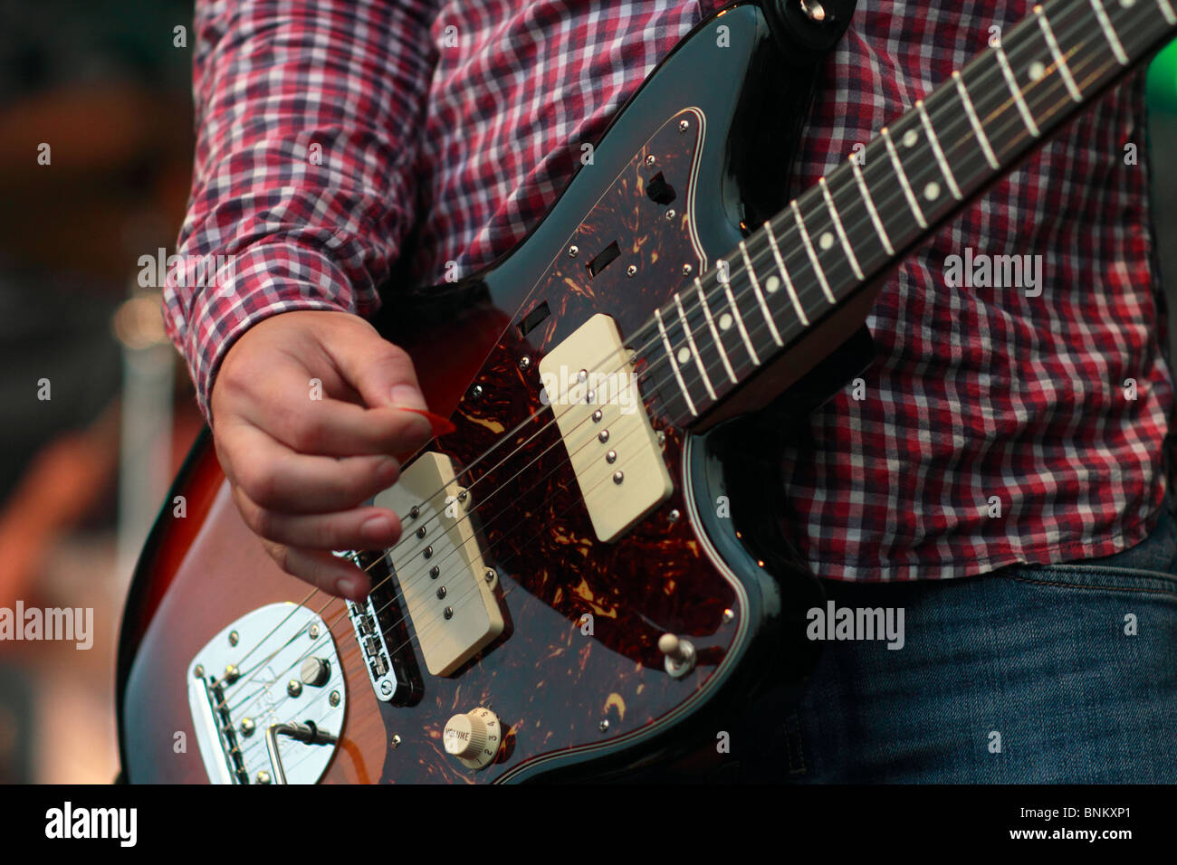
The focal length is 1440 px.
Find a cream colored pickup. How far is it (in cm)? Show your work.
Pixel: (605, 427)
Opposite edges: (577, 328), (628, 528)
Size in the image = √((628 − 577)² + (528 − 328)²) = 206 px
Real size ≈ 9.2 cm
Distance = focal length × real size ÷ size in the image = 1440 × 9.2 ÷ 206 = 64.3 cm
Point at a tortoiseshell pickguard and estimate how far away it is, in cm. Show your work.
Pixel: (557, 528)
Opposite edges: (533, 759), (670, 119)
Size in the image = √((670 − 533)² + (759 − 119)²) = 654 px
Real size ≈ 29.6 cm
Distance = focal length × real size ÷ size in the image = 1440 × 29.6 ÷ 654 = 65.2 cm
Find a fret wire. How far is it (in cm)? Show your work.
Pixel: (674, 364)
Opposite edges: (655, 308), (695, 417)
Size in the image = √((695 − 655)² + (417 − 308)²) = 116 px
Real size ≈ 5.0 cm
Distance = focal length × real size ÷ size in the image = 1440 × 5.0 ÷ 116 = 62.1 cm
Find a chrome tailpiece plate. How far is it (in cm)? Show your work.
Pixel: (267, 697)
Opposite edges: (251, 782), (286, 605)
Size in the image = √((286 − 251)² + (782 − 605)²) = 180 px
Real size ≈ 9.4 cm
Distance = focal length × real size ÷ size in the image = 1440 × 9.4 ÷ 180 = 75.2 cm
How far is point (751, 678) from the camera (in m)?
0.58
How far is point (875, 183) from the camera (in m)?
0.56
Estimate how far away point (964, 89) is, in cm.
53.7
